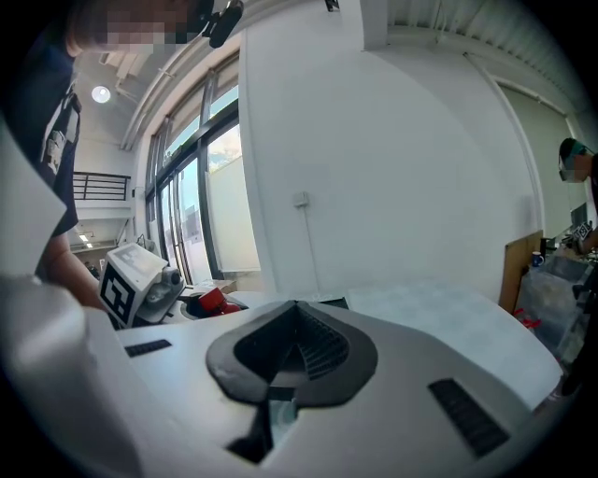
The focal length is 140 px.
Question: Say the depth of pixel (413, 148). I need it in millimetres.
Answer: 603mm, roughly.

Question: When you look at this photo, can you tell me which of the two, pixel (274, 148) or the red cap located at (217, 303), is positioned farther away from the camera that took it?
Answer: Pixel (274, 148) is further away.

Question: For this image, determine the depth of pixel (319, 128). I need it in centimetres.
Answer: 76.8cm.

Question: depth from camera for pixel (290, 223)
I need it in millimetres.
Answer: About 878mm.

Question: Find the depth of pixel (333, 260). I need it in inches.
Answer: It's 31.8in away.

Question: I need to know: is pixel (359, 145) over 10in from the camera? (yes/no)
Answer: Yes

